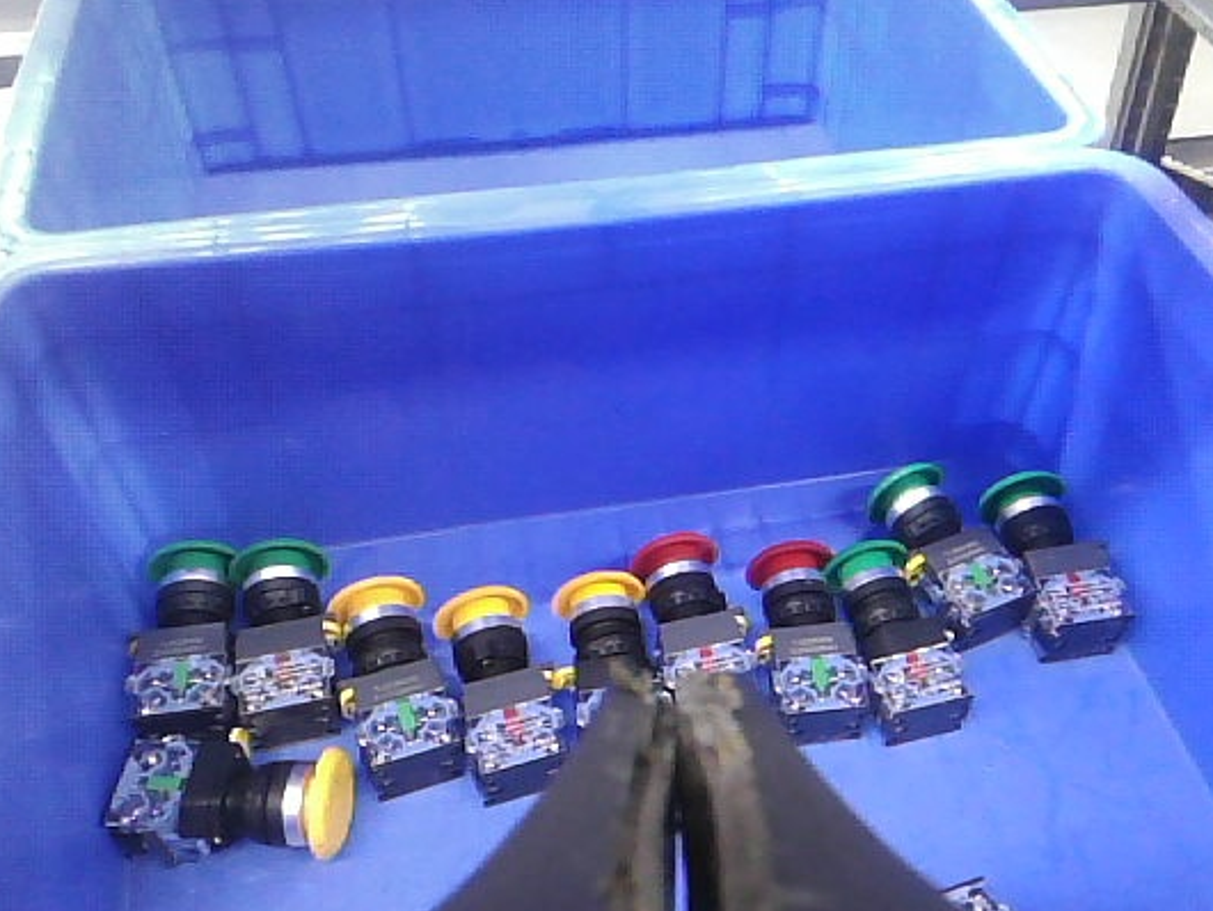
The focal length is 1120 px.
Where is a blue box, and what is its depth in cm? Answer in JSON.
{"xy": [175, 120], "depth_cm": 63.6}
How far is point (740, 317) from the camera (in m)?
0.45
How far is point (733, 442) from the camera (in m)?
0.50
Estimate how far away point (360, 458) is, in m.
0.46
